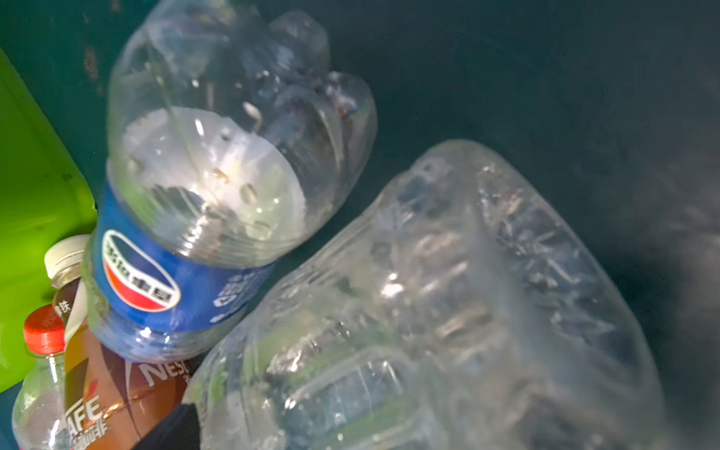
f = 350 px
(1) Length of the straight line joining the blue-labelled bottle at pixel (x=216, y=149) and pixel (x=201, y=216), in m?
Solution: 0.016
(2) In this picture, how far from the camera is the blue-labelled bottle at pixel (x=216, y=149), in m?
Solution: 0.074
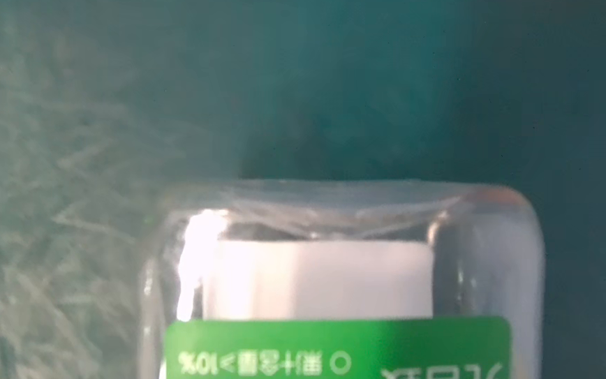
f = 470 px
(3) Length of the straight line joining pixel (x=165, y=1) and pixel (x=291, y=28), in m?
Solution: 0.033
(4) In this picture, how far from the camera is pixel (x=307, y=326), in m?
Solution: 0.062
